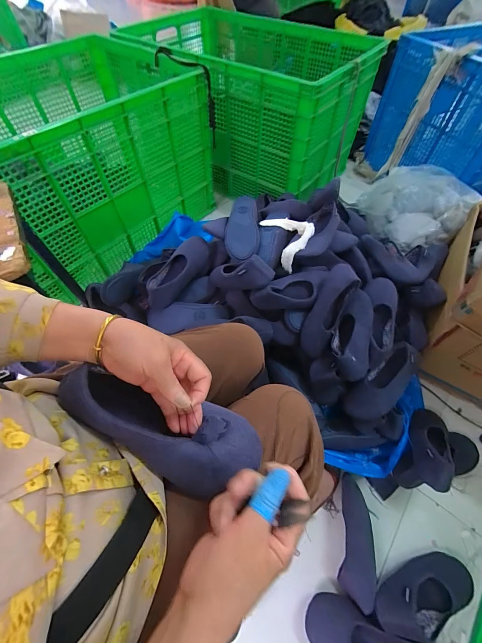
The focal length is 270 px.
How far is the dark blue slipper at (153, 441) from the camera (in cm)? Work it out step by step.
Edges: (57, 398), (260, 466)
Real size across the view ~ 24.7 cm
Apparent size = sqrt((260 - 57)**2 + (466 - 398)**2) = 214 px
Distance from the camera = focal length * real size / apparent size = 270 * 24.7 / 214 = 31.2 cm
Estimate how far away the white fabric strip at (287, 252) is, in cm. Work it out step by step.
Edges: (259, 224), (314, 224)
Real size across the view ~ 16.0 cm
Apparent size = 314 - 259 = 55 px
Distance from the camera = focal length * real size / apparent size = 270 * 16.0 / 55 = 78.5 cm
